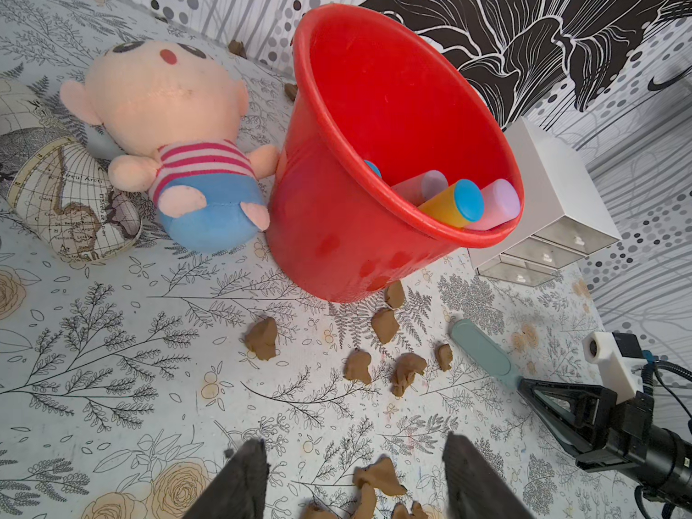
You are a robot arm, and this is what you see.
Pointing the TCP at the red bucket near column 334, row 227 means moving it in the image up.
The range from the camera to the red bucket near column 334, row 227 is 22.0 cm.
For the fingertips to be even with the globe-print cylinder near column 34, row 164, the arm must advance 16.6 cm.
Of the two candidates, the teal brush near column 482, row 353 and the plush doll near column 191, row 154, the one nearest the TCP is the plush doll.
Seen from the hand camera, aiming at the globe-print cylinder near column 34, row 164 calls for a shift up.
